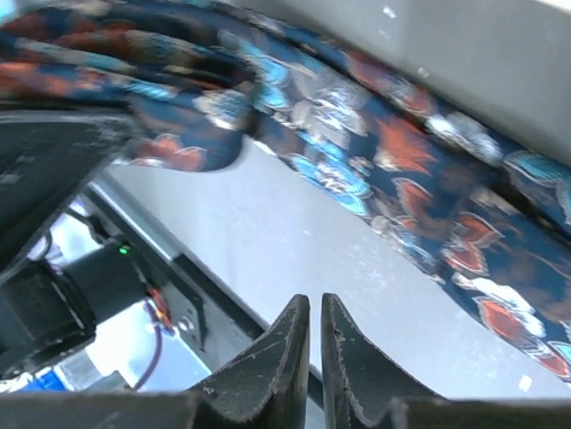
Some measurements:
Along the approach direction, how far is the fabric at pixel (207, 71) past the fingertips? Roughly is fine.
0.09 m.
